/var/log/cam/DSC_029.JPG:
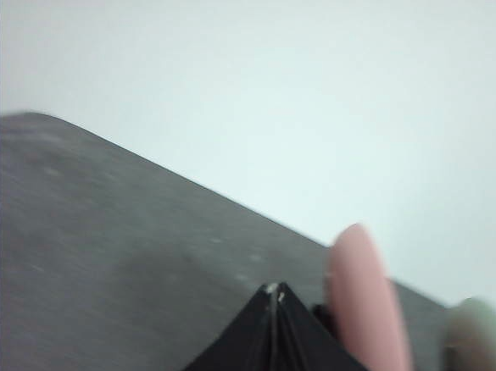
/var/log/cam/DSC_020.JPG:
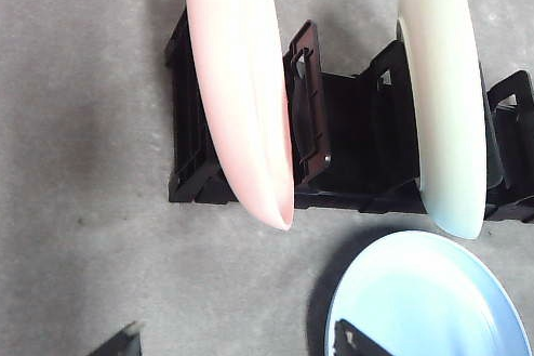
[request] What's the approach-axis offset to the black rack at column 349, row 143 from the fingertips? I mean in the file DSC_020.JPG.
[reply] 12.0 inches
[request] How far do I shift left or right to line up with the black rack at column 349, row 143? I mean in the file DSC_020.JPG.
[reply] right: 3.7 inches
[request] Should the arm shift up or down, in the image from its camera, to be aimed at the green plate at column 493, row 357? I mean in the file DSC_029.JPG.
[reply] down
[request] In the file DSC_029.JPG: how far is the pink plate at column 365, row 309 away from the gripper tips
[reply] 5.5 inches
